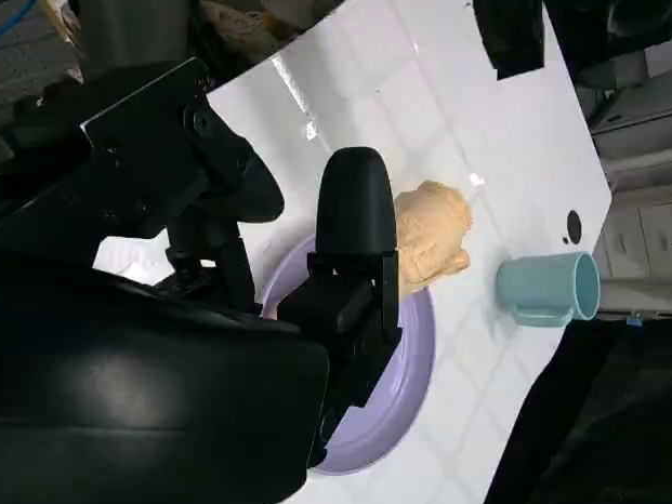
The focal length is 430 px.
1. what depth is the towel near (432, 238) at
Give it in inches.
15.4in.
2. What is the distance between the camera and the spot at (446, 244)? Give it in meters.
0.403m.
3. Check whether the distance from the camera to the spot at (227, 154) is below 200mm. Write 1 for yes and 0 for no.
1
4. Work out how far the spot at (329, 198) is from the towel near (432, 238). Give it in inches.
11.2in.
